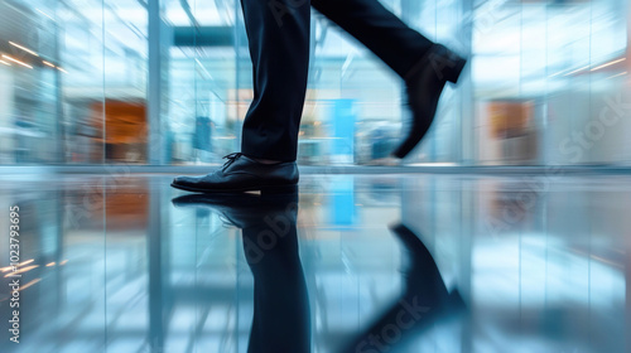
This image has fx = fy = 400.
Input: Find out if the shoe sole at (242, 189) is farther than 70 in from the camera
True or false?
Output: False.
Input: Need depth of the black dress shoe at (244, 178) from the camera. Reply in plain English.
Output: The black dress shoe at (244, 178) has a depth from the camera of 89 cm.
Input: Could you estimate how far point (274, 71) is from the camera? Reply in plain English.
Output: Point (274, 71) is at a depth of 83 cm.
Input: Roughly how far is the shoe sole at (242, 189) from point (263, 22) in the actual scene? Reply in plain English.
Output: The vector from the shoe sole at (242, 189) to point (263, 22) has a length of 37 cm.
